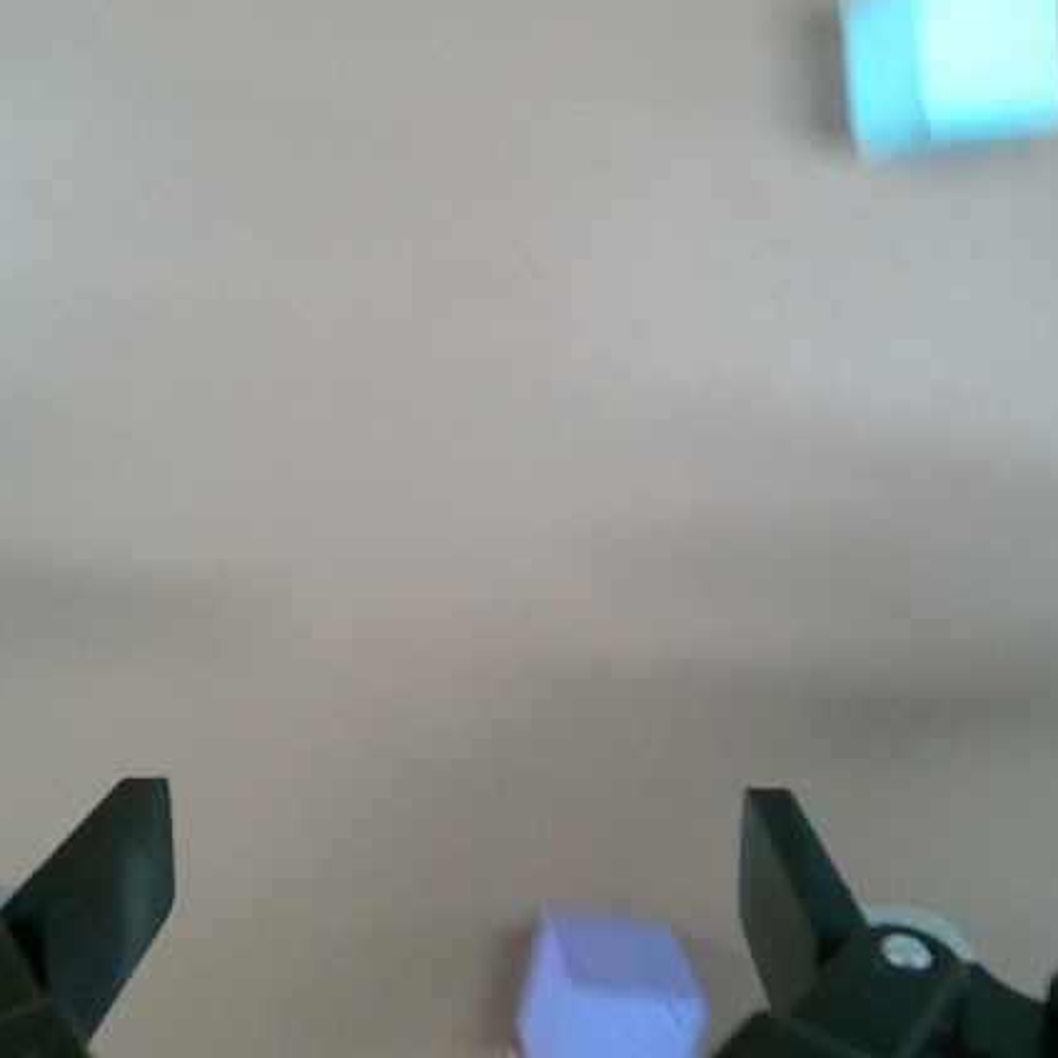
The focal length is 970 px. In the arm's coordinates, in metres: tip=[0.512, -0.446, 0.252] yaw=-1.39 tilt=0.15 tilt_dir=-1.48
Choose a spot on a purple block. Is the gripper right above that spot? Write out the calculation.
Purple block: at (607, 989)
Going straight down, the gripper lands at: (406, 554)
Gap right in the image ≈ 0.077 m
Gap up in the image ≈ -0.180 m
Image right, in the arm's axes = (cos(yaw), sin(yaw)) = (cos(-1.39), sin(-1.39)) = (0.180, -0.984)
Image up, in the arm's axes = (-sin(yaw), cos(yaw)) = (0.984, 0.180)
Move = gap right × image right + gap up × image up = 0.077 × (0.180, -0.984) + (-0.180) × (0.984, 0.180) = (-0.163, -0.108) m
Target = tip + move = (0.512, -0.446) + (-0.163, -0.108) = (0.349, -0.554) m
Length of the move = √((-0.163)² + (-0.108)²) = 0.196 m
Lined up (within 0.02 m)? 0.196 ≥ 0.02, so no
